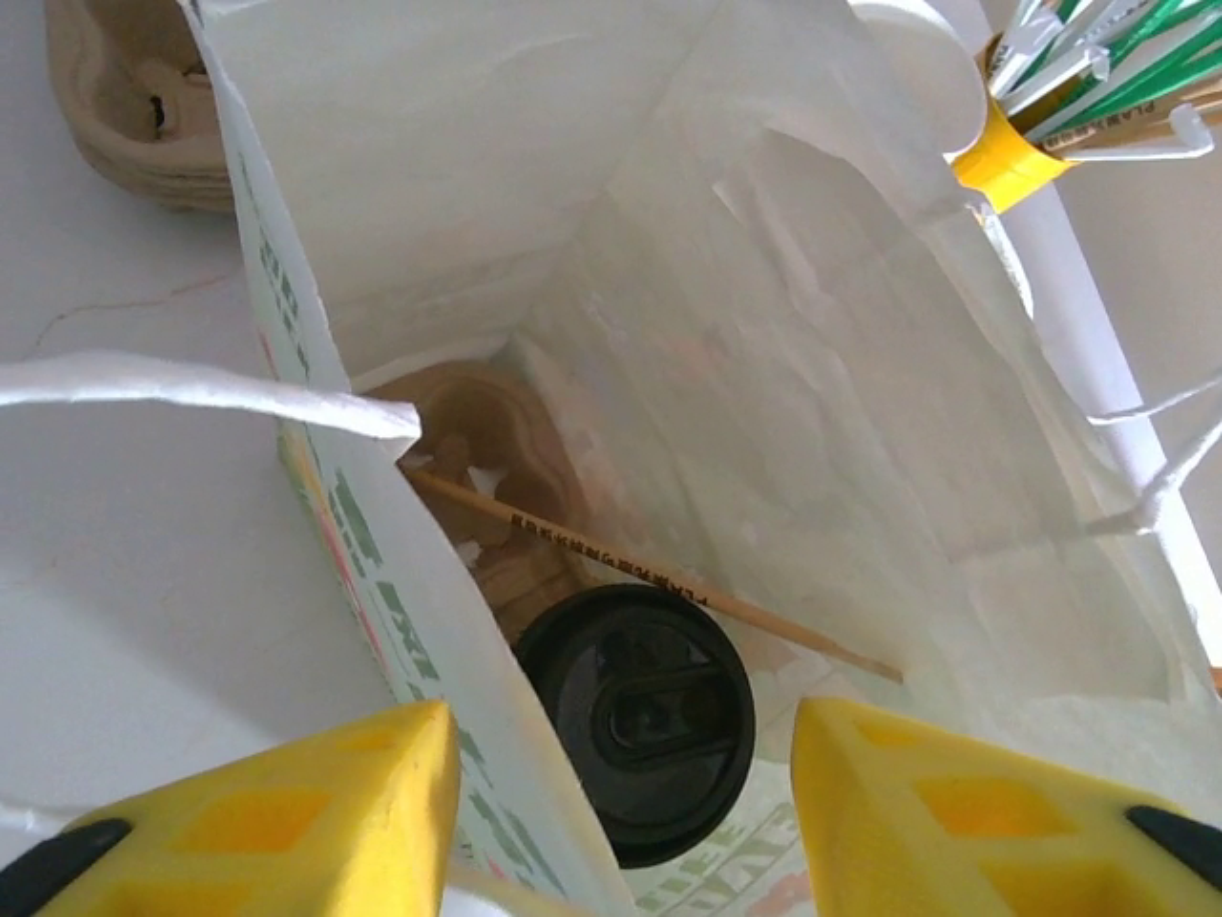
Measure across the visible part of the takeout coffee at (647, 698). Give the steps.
Actual size: about 8.4 cm
Edge pixels: (594, 590), (713, 829)
Size in the image = sqrt((713 - 594)^2 + (829 - 590)^2) = 267 px
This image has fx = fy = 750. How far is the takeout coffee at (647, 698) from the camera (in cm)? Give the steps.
Depth = focal length * actual size / size in the image = 750 * 8.4 / 267 = 23.6 cm
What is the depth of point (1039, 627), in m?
0.173
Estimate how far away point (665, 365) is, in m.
0.258
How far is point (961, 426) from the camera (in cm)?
17.0
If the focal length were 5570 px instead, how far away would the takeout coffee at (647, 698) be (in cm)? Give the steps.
Depth = focal length * actual size / size in the image = 5570 * 8.4 / 267 = 175.2 cm
